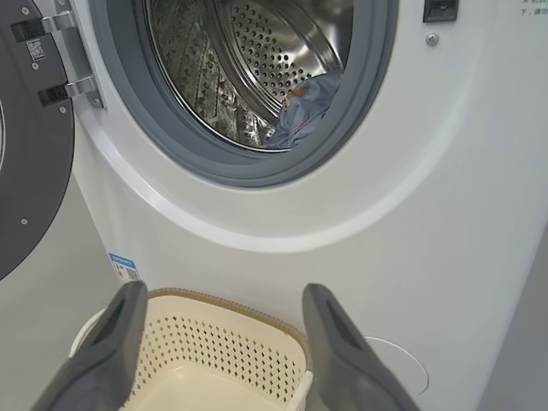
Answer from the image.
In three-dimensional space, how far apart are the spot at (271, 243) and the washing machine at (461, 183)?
20.8 cm

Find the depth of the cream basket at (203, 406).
51.7 cm

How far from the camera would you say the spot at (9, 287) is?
77.7 cm

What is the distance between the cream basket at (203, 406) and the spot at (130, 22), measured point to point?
50.1 cm

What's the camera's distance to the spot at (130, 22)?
44.3 cm

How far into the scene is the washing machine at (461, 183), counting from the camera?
32.1 cm

